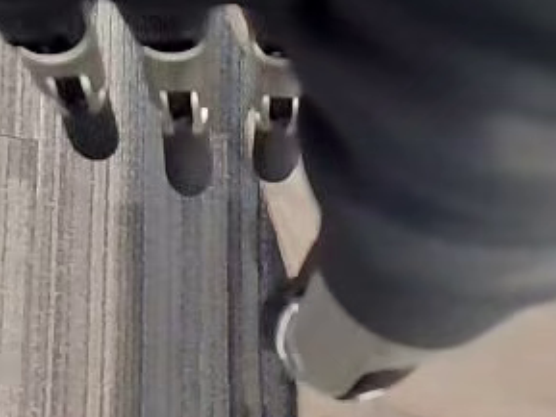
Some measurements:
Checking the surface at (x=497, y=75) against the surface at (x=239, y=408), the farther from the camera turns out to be the surface at (x=239, y=408).
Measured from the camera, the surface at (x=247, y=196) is 646 millimetres away.
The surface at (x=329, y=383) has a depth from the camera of 105 millimetres.
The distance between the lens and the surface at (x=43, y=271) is 527 millimetres.
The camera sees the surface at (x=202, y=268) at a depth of 603 millimetres.
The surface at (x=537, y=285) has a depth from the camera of 71 millimetres.
